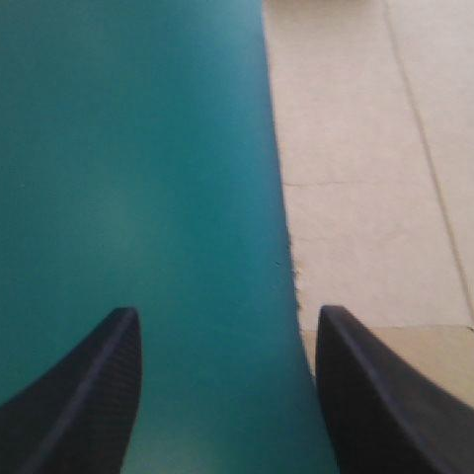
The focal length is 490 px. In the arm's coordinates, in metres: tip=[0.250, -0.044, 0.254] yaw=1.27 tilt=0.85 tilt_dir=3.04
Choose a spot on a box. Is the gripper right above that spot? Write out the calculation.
Box: at (378, 148)
Where the gripper would land: (305, 406)
Gap right in the picture ≈ 0.066 m
Gap up in the picture ≈ 0.160 m
Picture right, in the arm's axes = (cos(yaw), sin(yaw)) = (cos(1.27), sin(1.27)) = (0.296, 0.955)
Picture up, in the arm's axes = (-sin(yaw), cos(yaw)) = (-0.955, 0.296)
Move = gap right × picture right + gap up × picture up = 0.066 × (0.296, 0.955) + 0.160 × (-0.955, 0.296) = (-0.133, 0.110) m
Target = tip + move = (0.250, -0.044) + (-0.133, 0.110) = (0.117, 0.066) m
Distance to move = √((-0.133)² + 0.110²) = 0.173 m
Lined up (within 0.02 m)? 0.173 ≥ 0.02, so no
